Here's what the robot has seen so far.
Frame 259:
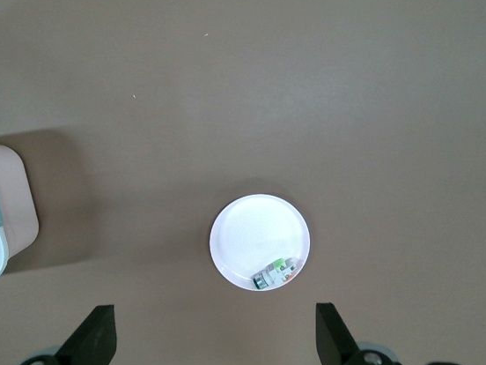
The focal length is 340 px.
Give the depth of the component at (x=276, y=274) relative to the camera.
Approx. 62.7 centimeters

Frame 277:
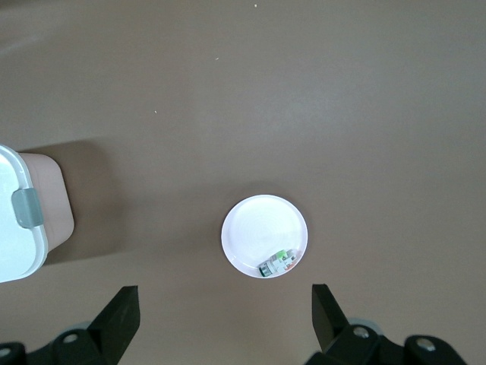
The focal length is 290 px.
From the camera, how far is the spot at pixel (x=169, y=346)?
Approx. 68.7 centimeters

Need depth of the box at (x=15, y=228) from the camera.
Approx. 49.1 centimeters

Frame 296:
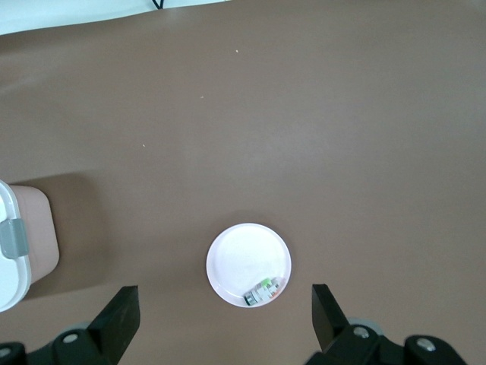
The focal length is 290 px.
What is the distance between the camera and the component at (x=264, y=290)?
Approx. 63.3 centimeters

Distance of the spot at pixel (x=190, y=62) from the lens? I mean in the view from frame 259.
Approx. 60.1 centimeters

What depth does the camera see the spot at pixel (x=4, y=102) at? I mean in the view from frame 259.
Approx. 61.1 centimeters

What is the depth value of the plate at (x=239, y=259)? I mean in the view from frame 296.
Approx. 65.4 centimeters

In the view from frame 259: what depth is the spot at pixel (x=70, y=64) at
Approx. 60.2 centimeters

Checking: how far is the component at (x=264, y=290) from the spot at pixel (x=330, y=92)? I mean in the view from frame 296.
Approx. 45.9 centimeters

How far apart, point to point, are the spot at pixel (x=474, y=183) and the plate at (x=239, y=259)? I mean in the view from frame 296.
Approx. 56.0 centimeters

